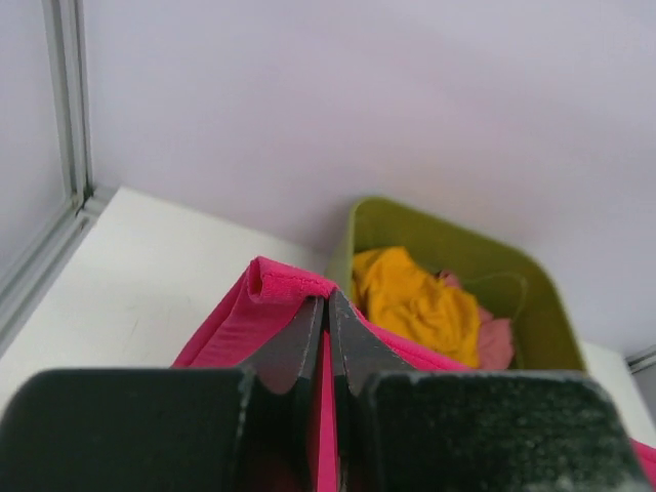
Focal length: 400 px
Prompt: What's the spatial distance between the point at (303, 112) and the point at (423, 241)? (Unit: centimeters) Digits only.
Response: 30.0

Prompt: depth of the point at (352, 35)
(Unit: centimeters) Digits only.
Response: 48.4

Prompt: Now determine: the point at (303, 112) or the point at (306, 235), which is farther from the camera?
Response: point at (306, 235)

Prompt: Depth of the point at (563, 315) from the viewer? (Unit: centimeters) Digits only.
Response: 63.5

